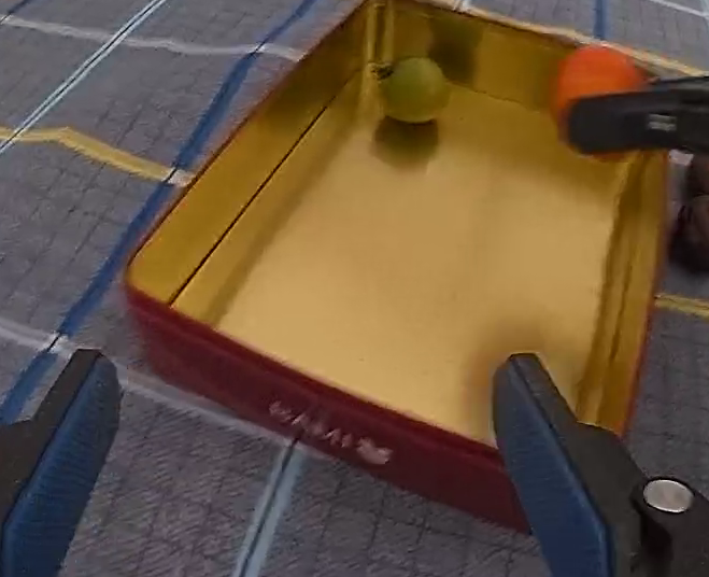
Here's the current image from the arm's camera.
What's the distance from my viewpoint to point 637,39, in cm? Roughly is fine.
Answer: 43 cm
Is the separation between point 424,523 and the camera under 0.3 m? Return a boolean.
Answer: true
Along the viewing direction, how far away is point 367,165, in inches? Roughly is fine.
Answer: 13 in
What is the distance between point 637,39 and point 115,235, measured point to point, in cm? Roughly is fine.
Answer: 38 cm
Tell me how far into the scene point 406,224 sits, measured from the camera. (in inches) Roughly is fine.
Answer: 12 in
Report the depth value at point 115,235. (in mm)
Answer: 287 mm
